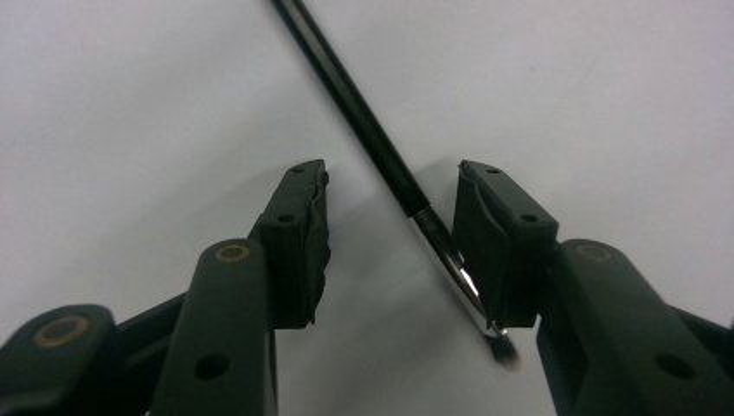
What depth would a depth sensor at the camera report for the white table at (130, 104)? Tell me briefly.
I'd say 103 millimetres.
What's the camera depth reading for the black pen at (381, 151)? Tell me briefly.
106 millimetres.
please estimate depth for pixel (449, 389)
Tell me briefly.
Around 111 millimetres.
